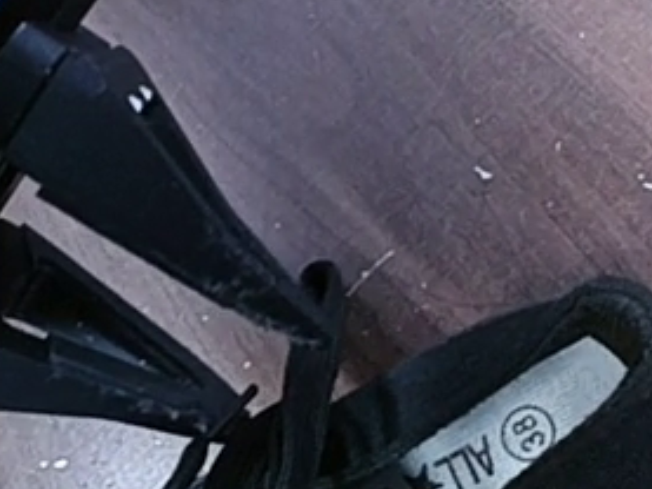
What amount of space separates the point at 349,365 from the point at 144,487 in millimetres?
73

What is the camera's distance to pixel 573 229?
21.2 centimetres

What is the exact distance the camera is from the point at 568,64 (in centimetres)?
23.3

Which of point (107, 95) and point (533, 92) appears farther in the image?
point (533, 92)

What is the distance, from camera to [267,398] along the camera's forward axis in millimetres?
225

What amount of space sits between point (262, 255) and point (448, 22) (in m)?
0.13

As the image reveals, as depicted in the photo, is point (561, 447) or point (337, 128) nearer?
point (561, 447)

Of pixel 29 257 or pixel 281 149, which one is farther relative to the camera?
pixel 281 149

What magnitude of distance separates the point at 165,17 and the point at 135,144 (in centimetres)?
19.6

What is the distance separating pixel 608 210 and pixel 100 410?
143 millimetres

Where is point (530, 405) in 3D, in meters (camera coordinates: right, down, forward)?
(0.040, 0.030, 0.151)

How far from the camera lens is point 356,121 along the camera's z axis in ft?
0.83

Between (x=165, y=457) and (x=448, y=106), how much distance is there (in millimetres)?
137

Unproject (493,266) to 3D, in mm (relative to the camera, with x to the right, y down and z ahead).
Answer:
(46, 6, 217)

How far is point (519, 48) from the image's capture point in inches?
9.52

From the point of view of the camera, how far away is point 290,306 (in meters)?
0.16

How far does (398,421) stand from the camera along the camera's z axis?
16.6cm

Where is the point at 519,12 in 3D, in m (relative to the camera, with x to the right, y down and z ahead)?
(0.063, -0.075, 0.247)

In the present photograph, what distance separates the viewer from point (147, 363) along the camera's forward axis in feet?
0.56

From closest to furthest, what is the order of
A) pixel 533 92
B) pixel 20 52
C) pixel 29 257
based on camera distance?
pixel 20 52 < pixel 29 257 < pixel 533 92

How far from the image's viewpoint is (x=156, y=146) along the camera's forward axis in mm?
134

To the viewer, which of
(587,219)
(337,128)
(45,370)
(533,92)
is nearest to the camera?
(45,370)

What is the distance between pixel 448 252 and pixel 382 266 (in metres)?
0.02
